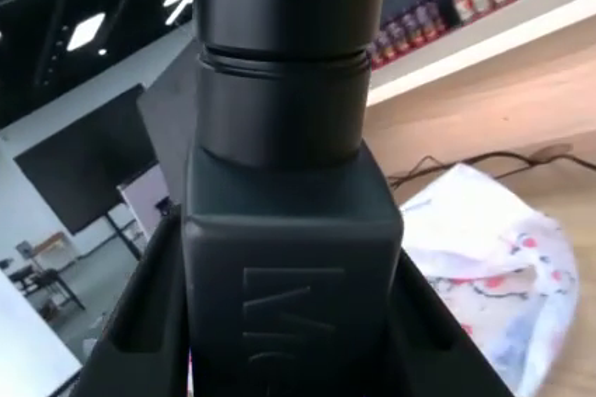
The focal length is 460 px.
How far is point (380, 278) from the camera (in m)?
0.07
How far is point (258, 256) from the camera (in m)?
0.07
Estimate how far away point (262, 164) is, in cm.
8.0
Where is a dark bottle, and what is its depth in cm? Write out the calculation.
Position in the image: (295, 219)
Endpoints: (184, 221), (401, 221)
Size in the image = 401 - 184 = 217 px
Real size ~ 3.5 cm
Depth = focal length * real size / size in the image = 460 * 3.5 / 217 = 7.4 cm
